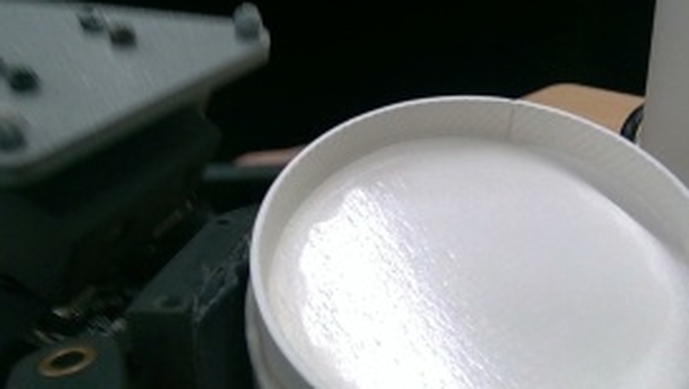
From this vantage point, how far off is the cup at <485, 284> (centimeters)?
about 7.5 centimeters

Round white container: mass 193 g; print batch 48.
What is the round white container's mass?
The round white container's mass is 193 g.

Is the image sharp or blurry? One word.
Blurry

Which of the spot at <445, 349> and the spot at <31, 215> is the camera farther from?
the spot at <31, 215>

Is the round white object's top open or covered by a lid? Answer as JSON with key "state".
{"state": "open"}

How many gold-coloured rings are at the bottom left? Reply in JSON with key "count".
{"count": 1}

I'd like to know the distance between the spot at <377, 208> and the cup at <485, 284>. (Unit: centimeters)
about 2.1 centimeters

